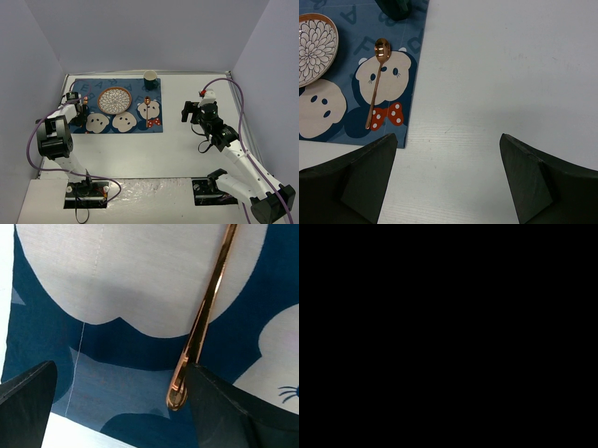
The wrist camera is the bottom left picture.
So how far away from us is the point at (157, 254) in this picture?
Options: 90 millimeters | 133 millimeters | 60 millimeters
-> 133 millimeters
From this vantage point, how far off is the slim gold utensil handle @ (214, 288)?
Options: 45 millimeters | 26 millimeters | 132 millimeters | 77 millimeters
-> 132 millimeters
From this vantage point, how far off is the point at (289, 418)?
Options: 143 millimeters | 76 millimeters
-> 76 millimeters
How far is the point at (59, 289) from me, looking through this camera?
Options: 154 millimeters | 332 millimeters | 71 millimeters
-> 154 millimeters
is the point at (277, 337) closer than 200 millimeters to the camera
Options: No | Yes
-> Yes
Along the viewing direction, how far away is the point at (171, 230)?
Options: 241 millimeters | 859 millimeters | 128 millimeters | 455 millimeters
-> 128 millimeters
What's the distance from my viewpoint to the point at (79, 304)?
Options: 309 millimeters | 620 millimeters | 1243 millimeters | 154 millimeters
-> 154 millimeters
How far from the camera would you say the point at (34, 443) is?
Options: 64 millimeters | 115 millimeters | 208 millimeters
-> 115 millimeters
